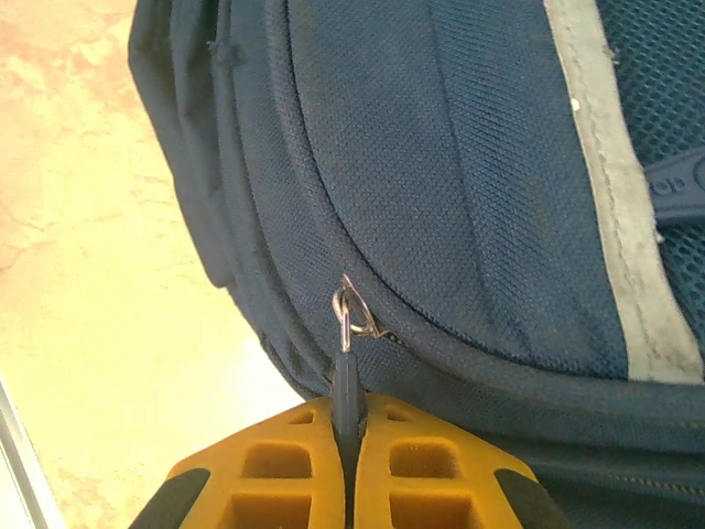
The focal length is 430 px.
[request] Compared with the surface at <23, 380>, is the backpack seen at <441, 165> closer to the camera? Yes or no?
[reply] yes
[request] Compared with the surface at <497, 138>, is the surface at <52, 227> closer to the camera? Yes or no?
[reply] no
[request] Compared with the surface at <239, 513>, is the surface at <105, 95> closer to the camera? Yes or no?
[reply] no
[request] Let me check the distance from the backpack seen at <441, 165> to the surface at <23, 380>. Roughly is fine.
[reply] roughly 27 cm
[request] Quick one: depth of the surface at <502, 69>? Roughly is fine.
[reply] roughly 9 cm
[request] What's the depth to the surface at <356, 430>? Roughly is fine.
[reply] roughly 8 cm
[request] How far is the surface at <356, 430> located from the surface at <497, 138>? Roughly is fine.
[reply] roughly 6 cm
